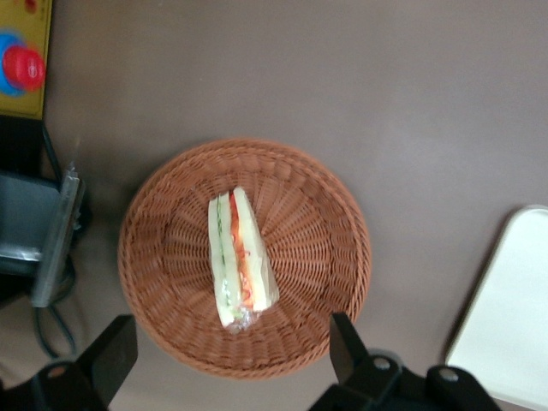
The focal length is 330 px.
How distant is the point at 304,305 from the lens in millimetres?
436

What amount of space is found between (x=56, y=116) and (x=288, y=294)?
36.8cm

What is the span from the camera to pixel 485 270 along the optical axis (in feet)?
1.443

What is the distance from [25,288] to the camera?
407 millimetres

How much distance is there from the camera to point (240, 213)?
0.370 meters

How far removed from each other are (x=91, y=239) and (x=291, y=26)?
369 mm

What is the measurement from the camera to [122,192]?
426mm

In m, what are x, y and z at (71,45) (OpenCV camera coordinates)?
(-0.245, -0.197, 0.395)

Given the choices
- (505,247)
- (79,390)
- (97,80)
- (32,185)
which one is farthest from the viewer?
(505,247)

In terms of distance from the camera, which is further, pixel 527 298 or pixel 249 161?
pixel 527 298

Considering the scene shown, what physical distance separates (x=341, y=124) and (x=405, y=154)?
9.0cm

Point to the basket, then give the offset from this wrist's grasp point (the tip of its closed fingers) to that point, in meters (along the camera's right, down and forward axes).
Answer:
(317, 215), offset (0.063, -0.046, 0.255)

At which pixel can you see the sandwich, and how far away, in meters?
[240,261], 0.342 meters

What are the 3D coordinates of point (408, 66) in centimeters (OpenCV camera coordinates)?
(15.9, -17.3, 39.7)

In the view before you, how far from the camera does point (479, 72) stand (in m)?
0.398

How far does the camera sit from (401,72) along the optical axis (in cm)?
39.8

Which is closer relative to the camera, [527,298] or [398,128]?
[398,128]

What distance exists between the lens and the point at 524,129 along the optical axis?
409 millimetres

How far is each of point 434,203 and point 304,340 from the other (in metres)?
0.241
